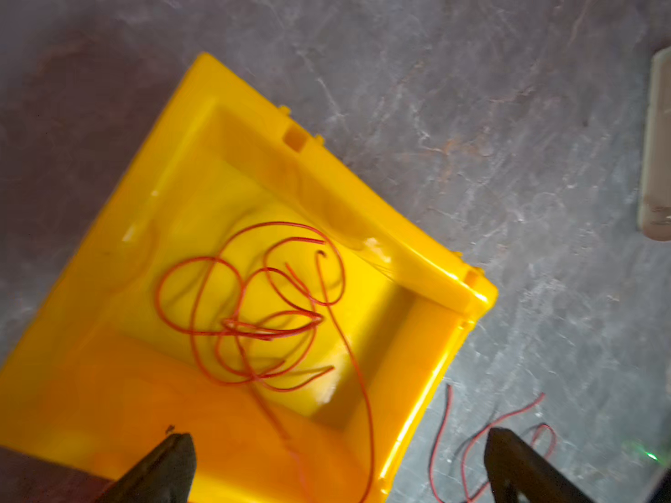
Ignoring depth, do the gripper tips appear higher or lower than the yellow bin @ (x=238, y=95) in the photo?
lower
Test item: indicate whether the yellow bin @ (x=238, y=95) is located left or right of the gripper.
left
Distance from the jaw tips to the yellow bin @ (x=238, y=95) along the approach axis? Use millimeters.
approx. 46 mm
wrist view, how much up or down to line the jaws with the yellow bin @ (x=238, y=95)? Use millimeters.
up by 91 mm
